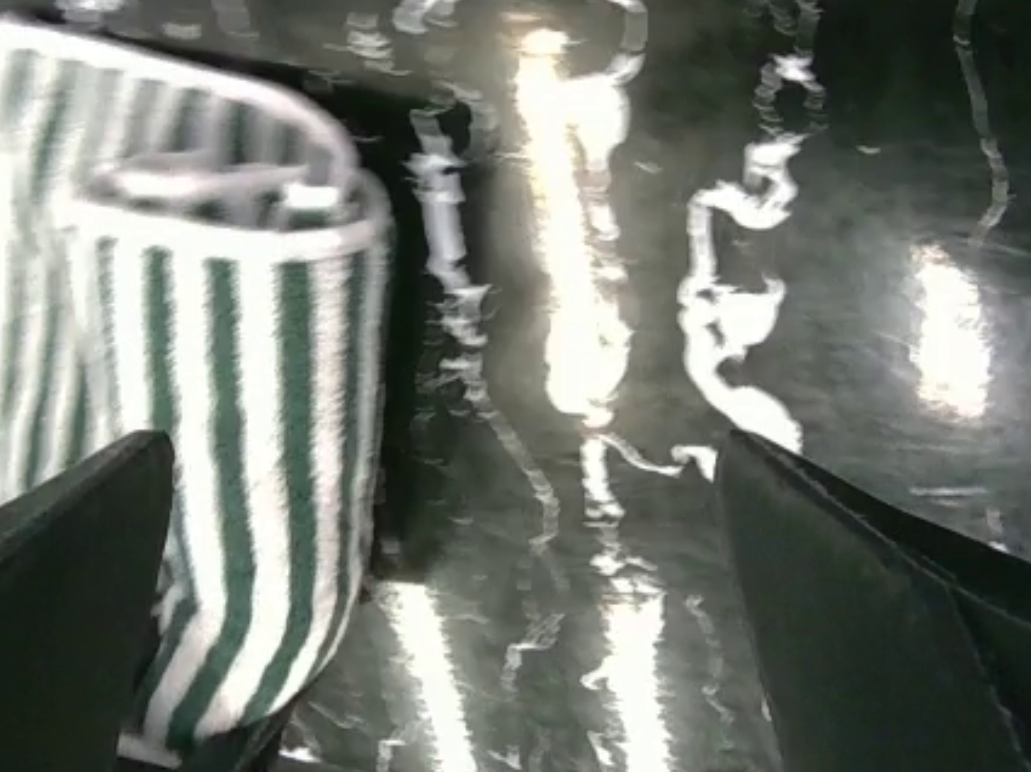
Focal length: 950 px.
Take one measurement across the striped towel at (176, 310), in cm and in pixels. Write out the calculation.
Actual size ≈ 19.7 cm
Edge pixels: (172, 58), (185, 743)
Size in the image = √((185 − 172)² + (743 − 58)²) = 685 px
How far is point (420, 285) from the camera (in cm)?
26.9
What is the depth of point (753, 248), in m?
0.226
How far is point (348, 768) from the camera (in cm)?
38.2
